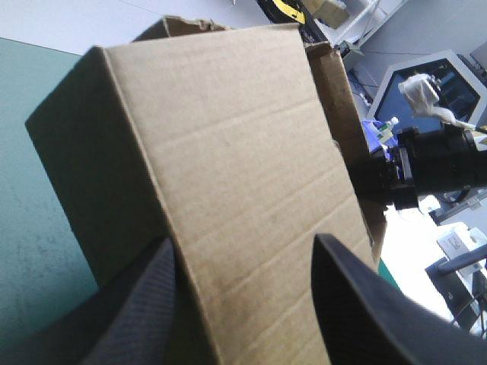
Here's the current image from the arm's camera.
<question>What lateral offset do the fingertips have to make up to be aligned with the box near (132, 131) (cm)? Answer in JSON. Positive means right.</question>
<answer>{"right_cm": -3.4}</answer>
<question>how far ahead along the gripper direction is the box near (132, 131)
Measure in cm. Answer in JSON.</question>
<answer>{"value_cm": 1.0}</answer>
